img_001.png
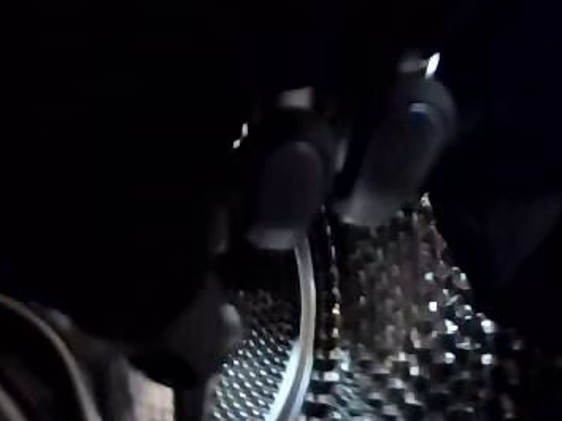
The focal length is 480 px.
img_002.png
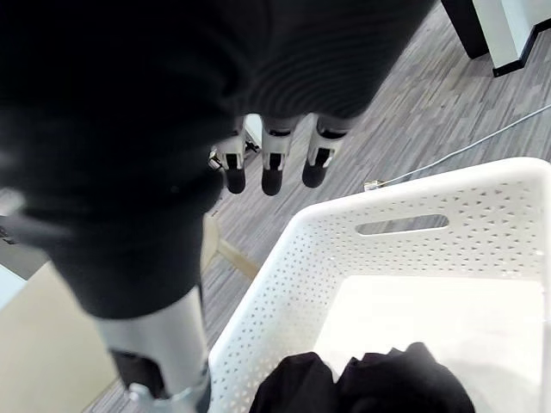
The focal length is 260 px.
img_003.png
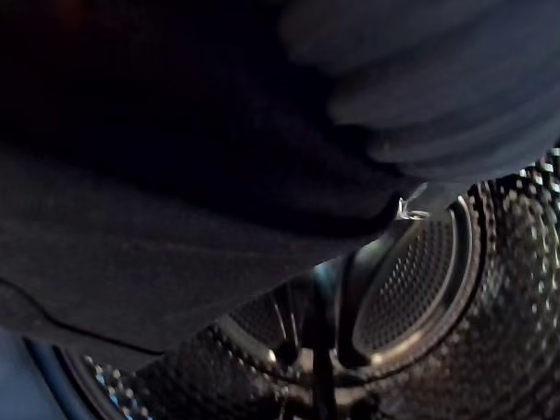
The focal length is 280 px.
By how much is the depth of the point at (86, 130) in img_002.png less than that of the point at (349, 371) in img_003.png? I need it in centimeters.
12.9 centimetres.
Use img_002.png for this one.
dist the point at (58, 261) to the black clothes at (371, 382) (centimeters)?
22.3 centimetres.
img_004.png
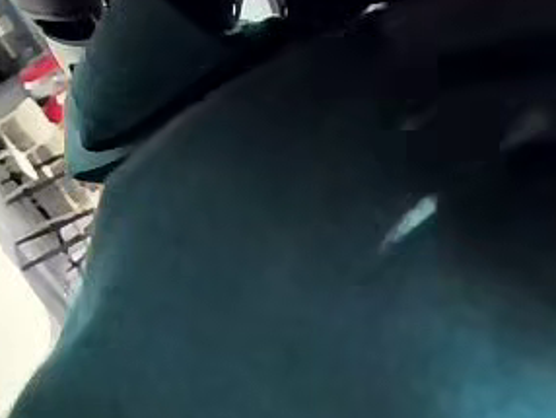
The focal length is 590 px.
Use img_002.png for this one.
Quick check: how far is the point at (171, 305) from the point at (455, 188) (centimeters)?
26.3 centimetres.
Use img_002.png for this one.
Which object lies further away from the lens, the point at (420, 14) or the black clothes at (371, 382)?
The black clothes at (371, 382).
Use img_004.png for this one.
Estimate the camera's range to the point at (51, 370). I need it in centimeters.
7.8 centimetres.
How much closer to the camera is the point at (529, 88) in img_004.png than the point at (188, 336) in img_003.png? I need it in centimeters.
2.1 centimetres.
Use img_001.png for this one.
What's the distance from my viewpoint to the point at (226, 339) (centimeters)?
7.0 centimetres.
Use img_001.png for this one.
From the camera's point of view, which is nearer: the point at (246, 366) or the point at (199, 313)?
The point at (199, 313).
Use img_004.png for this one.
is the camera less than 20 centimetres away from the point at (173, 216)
Yes.
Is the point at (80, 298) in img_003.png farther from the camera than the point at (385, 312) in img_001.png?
No.
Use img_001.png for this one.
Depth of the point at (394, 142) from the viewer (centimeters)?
7.2 centimetres.
